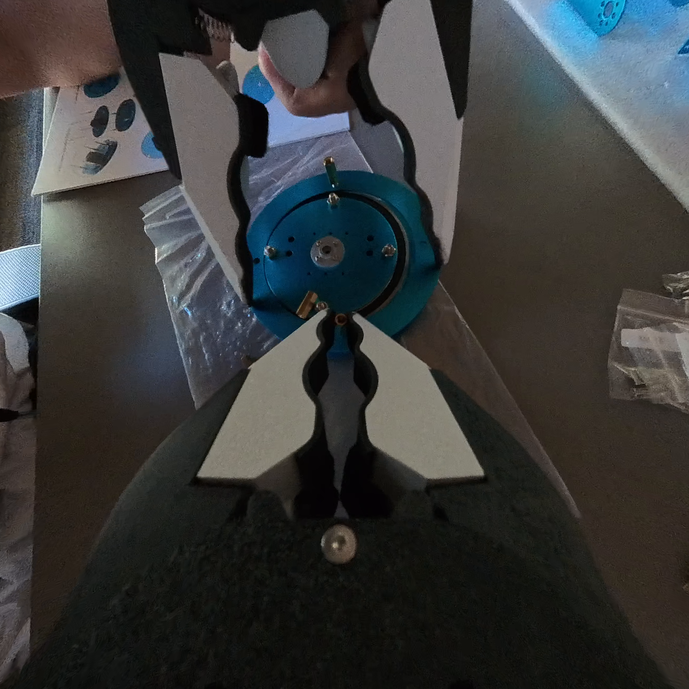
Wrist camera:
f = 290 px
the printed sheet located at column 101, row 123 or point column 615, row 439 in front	point column 615, row 439
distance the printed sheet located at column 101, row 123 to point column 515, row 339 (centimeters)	40.5
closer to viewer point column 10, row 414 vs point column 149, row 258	point column 149, row 258
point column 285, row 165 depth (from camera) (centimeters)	22.9
